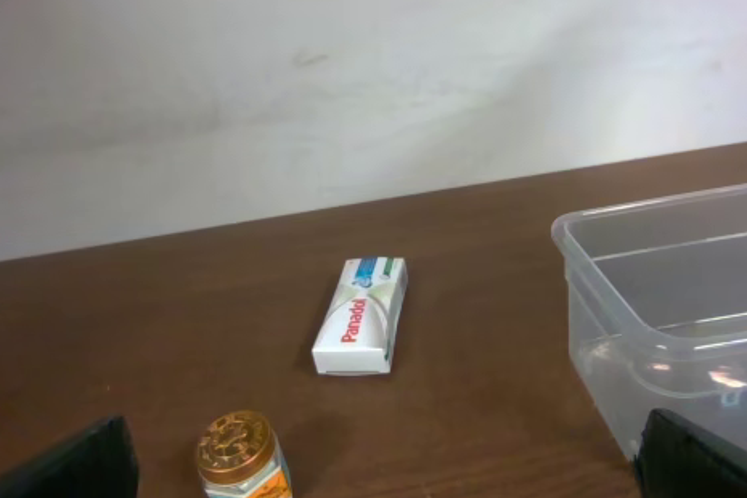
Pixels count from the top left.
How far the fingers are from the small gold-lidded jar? 18.1 centimeters
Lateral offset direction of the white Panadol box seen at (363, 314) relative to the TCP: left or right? left
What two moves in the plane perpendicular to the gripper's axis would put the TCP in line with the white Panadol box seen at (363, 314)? left 2.0 centimeters, down 13.2 centimeters
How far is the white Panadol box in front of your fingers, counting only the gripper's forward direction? 25.0 centimeters
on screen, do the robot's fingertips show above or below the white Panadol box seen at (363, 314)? below
